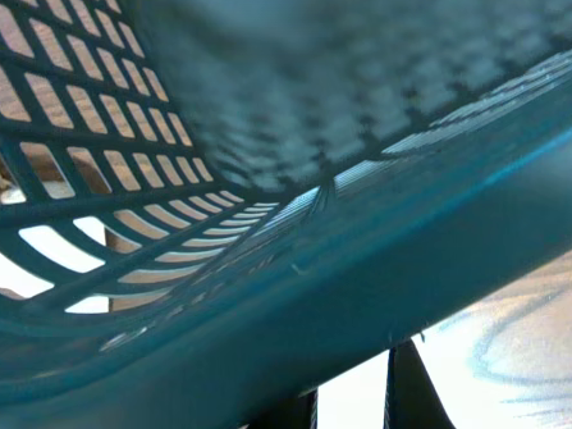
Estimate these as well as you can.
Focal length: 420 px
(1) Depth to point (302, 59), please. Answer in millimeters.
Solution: About 301 millimeters from the camera.
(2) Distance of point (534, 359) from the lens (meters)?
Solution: Roughly 0.312 meters.
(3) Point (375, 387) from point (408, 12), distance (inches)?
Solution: 11.4 inches
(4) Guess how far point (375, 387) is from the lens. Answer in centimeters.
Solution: About 6.9 centimeters.
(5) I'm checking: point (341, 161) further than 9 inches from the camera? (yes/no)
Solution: yes
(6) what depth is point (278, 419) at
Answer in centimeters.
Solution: Roughly 6.3 centimeters.
